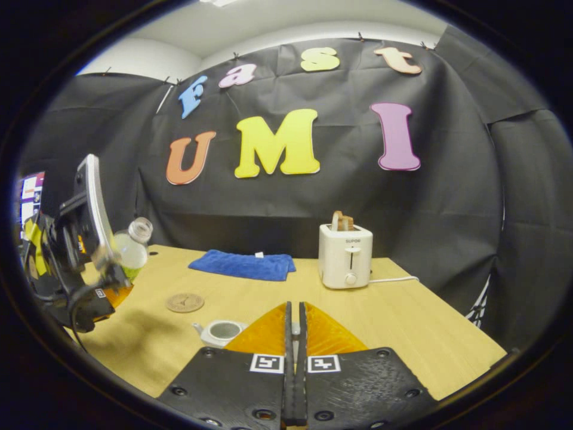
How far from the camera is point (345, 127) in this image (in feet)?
2.12

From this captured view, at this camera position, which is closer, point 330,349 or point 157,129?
point 330,349

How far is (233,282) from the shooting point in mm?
497

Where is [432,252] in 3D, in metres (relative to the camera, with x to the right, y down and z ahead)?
(0.537, 0.142, 0.562)

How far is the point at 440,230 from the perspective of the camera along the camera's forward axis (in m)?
0.55

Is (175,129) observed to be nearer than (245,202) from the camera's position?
No

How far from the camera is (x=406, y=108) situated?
1.709ft

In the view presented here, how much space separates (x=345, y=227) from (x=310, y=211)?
203 mm

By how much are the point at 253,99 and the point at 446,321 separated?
114.1cm

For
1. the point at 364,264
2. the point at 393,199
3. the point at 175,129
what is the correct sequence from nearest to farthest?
the point at 364,264
the point at 393,199
the point at 175,129

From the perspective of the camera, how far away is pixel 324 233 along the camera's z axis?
50.6cm

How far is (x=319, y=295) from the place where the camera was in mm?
420

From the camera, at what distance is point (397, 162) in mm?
569

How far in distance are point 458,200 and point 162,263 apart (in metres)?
1.15

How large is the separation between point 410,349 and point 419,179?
0.60 metres

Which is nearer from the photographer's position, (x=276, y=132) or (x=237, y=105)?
(x=276, y=132)

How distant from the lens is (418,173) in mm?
558

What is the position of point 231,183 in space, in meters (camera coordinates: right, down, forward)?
(-0.234, -0.160, 0.814)

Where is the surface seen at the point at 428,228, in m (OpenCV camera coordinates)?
(0.508, 0.040, 0.570)

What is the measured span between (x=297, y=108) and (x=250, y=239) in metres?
0.66

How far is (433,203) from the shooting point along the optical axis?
0.55 metres

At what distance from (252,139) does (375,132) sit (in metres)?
0.50

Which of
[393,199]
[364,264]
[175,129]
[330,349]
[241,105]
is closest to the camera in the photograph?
[330,349]
